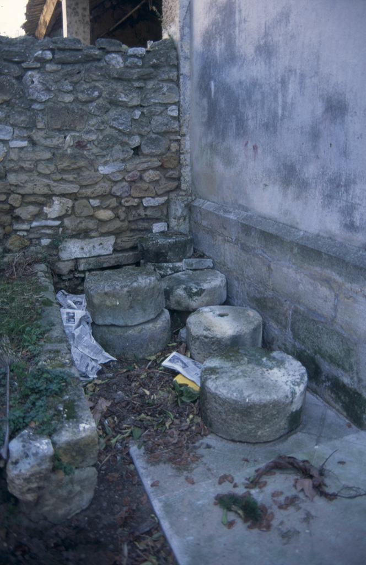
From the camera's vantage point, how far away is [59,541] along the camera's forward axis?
2250 millimetres

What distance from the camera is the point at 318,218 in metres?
3.26

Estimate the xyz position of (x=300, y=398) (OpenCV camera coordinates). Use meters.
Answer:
(0.81, 0.80, 2.92)

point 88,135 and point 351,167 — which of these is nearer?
point 351,167

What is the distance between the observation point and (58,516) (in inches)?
92.2

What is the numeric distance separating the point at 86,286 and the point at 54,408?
5.16 feet

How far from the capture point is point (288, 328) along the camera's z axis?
12.2 feet

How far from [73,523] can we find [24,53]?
14.3ft

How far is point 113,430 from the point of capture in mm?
3127

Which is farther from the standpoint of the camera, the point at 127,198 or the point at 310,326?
the point at 127,198

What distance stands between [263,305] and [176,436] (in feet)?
5.22

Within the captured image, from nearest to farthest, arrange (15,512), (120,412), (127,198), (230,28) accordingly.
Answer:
(15,512), (120,412), (230,28), (127,198)

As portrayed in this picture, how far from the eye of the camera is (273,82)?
11.8 feet

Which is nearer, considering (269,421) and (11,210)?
(269,421)

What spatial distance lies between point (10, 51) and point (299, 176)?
3235 mm

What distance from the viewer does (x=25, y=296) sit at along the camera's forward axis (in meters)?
3.93

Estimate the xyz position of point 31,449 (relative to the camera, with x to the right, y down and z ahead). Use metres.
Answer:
(-0.80, 0.88, 2.24)

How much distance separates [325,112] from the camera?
305 centimetres

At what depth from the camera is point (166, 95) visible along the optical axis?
16.3 feet

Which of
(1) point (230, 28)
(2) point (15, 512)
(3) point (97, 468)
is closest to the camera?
(2) point (15, 512)

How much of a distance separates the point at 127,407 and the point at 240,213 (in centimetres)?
222

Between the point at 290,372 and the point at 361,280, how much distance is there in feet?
2.65

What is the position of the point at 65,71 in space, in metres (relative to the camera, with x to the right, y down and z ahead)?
(-1.26, -2.25, 4.53)
